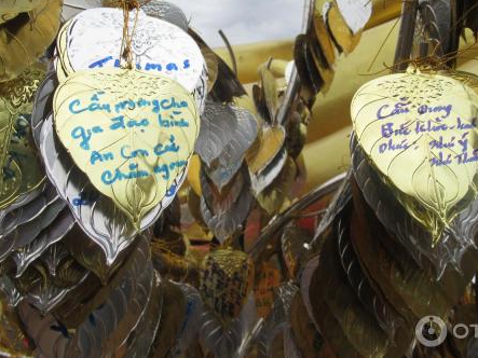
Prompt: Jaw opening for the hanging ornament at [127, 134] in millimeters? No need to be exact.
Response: 100 millimetres.

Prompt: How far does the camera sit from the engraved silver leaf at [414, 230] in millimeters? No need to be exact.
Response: 908 millimetres.

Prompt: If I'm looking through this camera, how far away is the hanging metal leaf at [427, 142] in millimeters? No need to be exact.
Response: 868 millimetres.

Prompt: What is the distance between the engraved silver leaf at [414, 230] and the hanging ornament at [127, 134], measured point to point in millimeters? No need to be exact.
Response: 220 millimetres.

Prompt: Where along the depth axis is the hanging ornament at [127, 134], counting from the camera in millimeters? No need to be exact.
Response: 831 millimetres.

